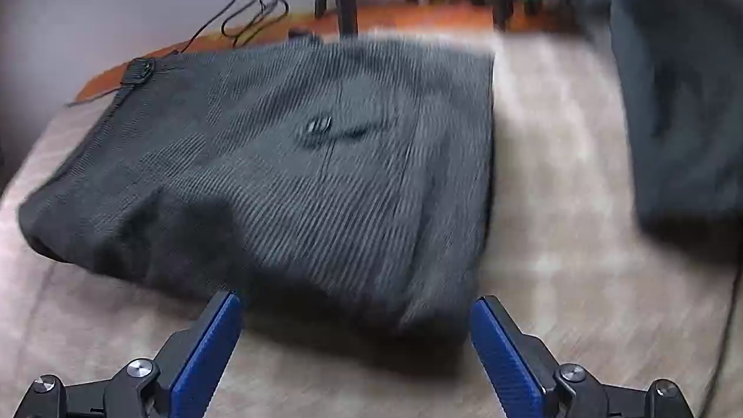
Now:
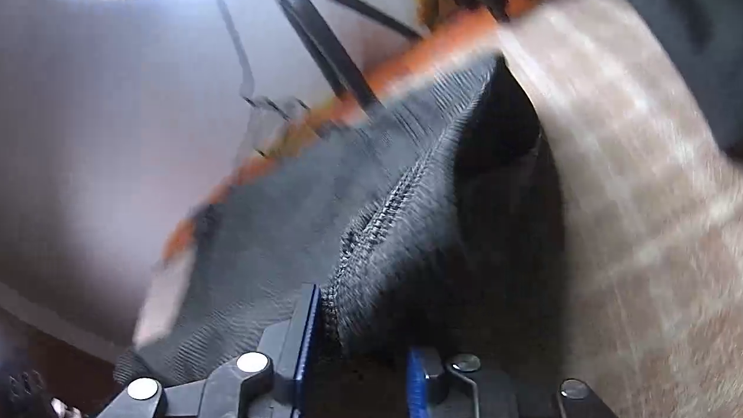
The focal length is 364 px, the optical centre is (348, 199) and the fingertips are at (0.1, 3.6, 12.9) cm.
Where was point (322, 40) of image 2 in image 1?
out of view
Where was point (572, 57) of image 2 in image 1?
[543, 88]
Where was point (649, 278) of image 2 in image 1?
[538, 284]
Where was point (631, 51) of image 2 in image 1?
[596, 110]
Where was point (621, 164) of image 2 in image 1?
[547, 188]
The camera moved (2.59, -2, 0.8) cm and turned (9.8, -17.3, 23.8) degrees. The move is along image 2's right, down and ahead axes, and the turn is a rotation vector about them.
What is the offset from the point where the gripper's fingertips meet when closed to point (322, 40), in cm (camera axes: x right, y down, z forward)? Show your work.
In image 1: out of view, so can't triangulate
Estimated depth: about 31.4 cm
Right of the camera: about -2.4 cm
Down from the camera: about -14.7 cm
From the fingertips = (right, down, depth) - fingertips = (-2.4, -14.7, 31.4) - (0.1, 3.6, 12.9) = (-2.5, -18.3, 18.5) cm
Between the fingers? no
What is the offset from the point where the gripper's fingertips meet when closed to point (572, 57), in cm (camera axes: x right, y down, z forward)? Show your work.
In image 1: (543, 88)
Lens distortion: too large to triangulate
Estimated depth: about 21.3 cm
Right of the camera: about 16.3 cm
Down from the camera: about -10.3 cm
From the fingertips = (right, down, depth) - fingertips = (16.3, -10.3, 21.3) - (0.1, 3.6, 12.9) = (16.2, -13.9, 8.4) cm
Between the fingers? no
